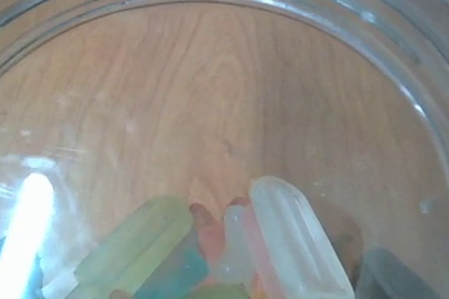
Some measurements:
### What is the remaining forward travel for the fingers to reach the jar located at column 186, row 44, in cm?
14.0 cm.

